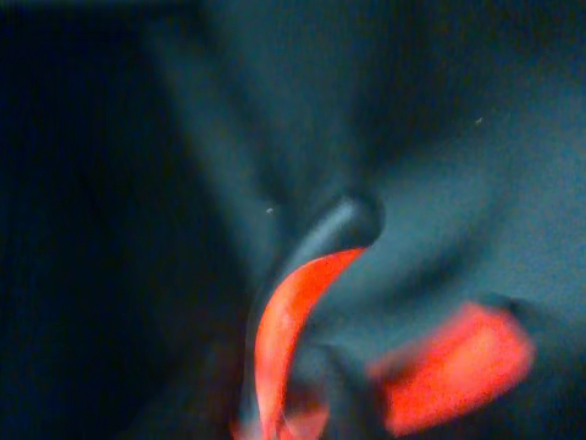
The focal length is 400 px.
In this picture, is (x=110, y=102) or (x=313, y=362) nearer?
(x=110, y=102)

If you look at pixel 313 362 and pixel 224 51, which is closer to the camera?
pixel 224 51

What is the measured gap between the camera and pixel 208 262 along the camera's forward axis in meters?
0.137

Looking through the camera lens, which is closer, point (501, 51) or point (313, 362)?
point (501, 51)

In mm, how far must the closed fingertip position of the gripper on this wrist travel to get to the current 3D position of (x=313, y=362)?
54

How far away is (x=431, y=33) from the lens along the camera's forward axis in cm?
12.0

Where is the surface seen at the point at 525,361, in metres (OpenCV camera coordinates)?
(0.083, 0.050, 0.144)

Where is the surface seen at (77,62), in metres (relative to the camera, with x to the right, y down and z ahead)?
(-0.067, -0.048, 0.118)

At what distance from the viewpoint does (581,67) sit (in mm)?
123

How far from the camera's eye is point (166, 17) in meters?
0.116

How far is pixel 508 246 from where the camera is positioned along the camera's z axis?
13.7 centimetres

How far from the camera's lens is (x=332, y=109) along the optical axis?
0.410 ft

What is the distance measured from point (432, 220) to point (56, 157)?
4.83 inches

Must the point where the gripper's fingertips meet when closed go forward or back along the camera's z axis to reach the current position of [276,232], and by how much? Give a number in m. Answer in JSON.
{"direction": "forward", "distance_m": 0.040}

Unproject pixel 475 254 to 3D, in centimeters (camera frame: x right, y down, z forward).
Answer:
(6.2, 1.2, 13.7)

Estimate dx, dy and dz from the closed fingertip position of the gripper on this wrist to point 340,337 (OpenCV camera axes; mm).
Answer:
(22, 7, 48)

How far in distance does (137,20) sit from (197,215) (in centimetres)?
6.3

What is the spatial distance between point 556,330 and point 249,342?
10.9cm

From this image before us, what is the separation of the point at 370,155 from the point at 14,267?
4.09 inches

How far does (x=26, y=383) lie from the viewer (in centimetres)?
8.3

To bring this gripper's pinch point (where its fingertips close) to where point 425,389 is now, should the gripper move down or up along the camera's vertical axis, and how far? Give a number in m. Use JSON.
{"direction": "down", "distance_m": 0.024}

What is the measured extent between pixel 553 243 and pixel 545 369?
0.156ft

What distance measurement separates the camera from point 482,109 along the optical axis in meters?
0.125

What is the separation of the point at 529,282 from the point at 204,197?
11.5cm

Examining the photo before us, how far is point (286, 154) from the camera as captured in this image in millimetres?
128
